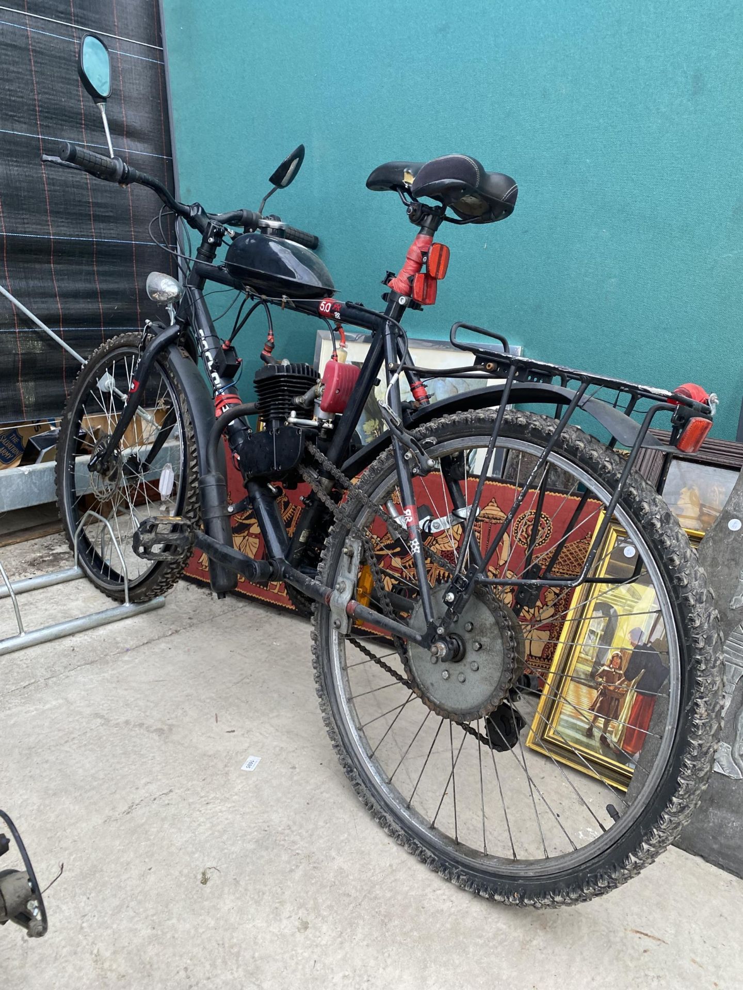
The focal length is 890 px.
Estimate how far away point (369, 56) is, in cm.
173.7
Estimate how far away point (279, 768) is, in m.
1.29
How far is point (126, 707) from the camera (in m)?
1.40
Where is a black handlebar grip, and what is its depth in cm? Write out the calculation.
Pixel: (93, 162)
Opposite edges: (60, 148), (123, 174)
Apparent span = √((123 - 60)² + (174 - 148)²) = 68 px
Physical span ≈ 10.8 cm
Distance = focal length · physical span / apparent span = 890 · 10.8 / 68 = 141.4 cm
